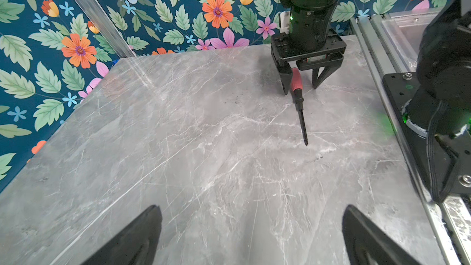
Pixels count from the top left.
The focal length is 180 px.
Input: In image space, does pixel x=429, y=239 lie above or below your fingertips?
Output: below
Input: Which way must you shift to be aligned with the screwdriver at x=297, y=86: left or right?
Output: right
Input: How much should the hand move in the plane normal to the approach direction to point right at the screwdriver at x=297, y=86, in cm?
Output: 8.1 to the right, then 3.5 down
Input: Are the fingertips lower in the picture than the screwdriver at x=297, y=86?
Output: yes
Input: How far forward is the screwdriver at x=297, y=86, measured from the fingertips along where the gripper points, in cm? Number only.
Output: 27.4
